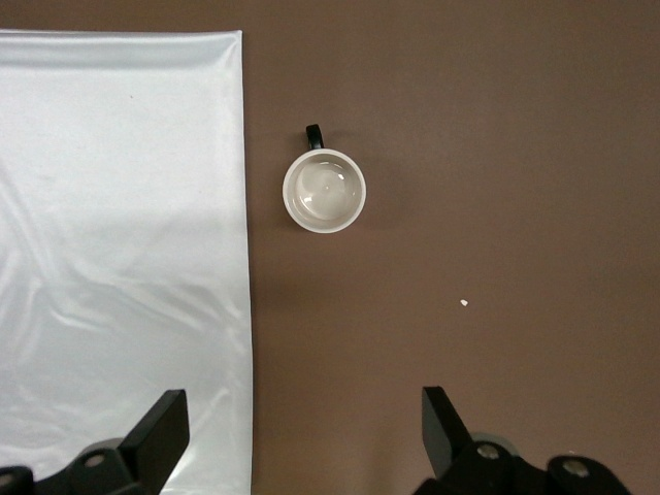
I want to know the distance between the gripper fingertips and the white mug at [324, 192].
40.4 centimetres
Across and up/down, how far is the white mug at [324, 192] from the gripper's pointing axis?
right 0.3 centimetres and up 9.2 centimetres
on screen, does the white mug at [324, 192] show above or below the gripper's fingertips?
above
